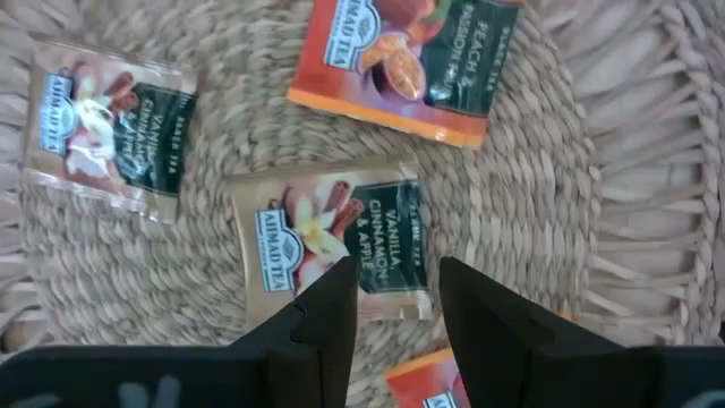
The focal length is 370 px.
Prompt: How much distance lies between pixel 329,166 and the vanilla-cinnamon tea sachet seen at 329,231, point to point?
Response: 2.7 cm

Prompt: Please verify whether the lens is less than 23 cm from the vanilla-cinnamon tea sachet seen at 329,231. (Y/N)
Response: Y

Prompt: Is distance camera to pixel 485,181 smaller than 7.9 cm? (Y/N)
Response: N

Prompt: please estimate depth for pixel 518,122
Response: 14.1 cm

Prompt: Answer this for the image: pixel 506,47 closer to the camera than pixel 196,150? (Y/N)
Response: Y

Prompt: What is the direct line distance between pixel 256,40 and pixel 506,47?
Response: 9.8 cm

